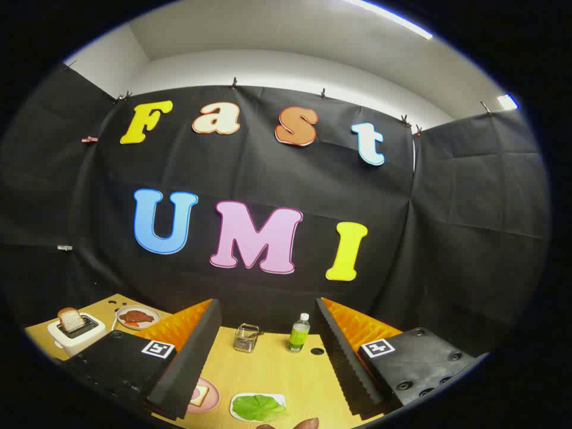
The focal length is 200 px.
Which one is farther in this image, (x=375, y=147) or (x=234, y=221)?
(x=375, y=147)

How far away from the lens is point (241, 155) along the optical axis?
77.6 cm

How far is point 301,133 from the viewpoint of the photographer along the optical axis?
0.803 metres

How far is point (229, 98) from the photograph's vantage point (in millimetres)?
791

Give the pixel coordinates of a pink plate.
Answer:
(211,397)

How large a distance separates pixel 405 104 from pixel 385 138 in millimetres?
528

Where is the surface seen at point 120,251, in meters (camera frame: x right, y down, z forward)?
(-0.828, 0.202, 0.701)

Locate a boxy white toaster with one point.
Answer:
[77, 334]

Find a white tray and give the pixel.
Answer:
(239, 413)

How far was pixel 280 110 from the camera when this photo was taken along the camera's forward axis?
79.8 centimetres

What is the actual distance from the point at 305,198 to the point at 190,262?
0.578 m

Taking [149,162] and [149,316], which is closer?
[149,316]

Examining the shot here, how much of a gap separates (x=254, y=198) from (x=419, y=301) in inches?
37.60

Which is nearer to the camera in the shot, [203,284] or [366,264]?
[203,284]

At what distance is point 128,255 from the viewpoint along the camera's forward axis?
707 mm

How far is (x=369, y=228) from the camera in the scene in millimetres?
820

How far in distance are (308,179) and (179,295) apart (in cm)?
82.4

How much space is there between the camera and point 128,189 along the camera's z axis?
72.0 centimetres

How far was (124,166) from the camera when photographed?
2.366 feet

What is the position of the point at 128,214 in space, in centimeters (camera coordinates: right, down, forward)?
(-74.7, -0.8, 71.5)
